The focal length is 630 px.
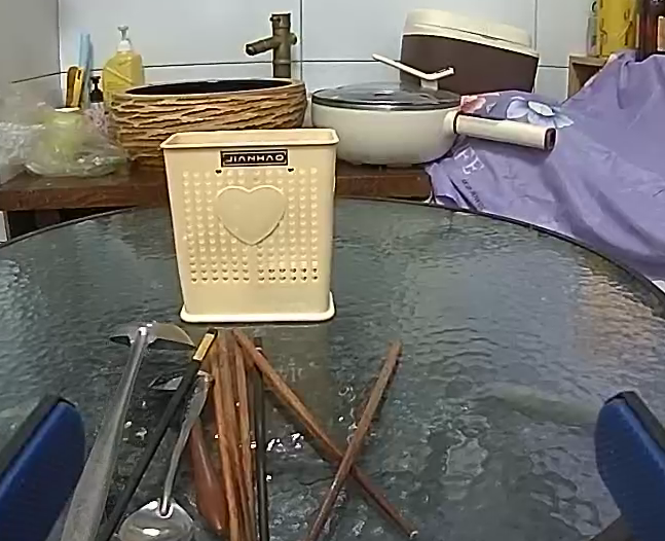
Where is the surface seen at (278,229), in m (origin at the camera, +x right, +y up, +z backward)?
(-0.045, 0.034, -0.523)

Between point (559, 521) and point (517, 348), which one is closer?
point (559, 521)

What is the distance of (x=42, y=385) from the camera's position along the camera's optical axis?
443mm

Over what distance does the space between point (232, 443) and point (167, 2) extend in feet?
4.24

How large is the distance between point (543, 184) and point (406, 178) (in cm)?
24.2

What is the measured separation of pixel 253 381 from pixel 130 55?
3.734ft

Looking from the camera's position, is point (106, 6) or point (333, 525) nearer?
point (333, 525)

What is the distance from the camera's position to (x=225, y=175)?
501 mm

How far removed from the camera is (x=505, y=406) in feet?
1.38

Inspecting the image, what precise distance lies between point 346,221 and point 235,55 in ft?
2.58

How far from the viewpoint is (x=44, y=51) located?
1290 mm

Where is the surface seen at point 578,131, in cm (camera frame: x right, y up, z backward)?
(44.4, 24.5, -105.9)

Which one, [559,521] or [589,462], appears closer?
[559,521]

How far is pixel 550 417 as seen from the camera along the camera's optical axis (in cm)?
40.7

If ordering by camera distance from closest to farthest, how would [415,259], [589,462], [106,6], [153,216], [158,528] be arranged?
[158,528], [589,462], [415,259], [153,216], [106,6]

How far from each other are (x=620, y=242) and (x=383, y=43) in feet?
2.70

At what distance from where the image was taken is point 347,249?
29.03 inches

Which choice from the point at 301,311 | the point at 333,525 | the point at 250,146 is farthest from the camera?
the point at 301,311

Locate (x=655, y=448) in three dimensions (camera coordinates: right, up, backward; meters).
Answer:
(0.054, -0.031, -0.093)

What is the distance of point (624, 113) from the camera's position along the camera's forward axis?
118.9 cm

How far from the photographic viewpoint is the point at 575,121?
1.11 m

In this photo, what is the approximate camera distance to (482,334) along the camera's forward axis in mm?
527

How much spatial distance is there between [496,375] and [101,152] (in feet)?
2.93
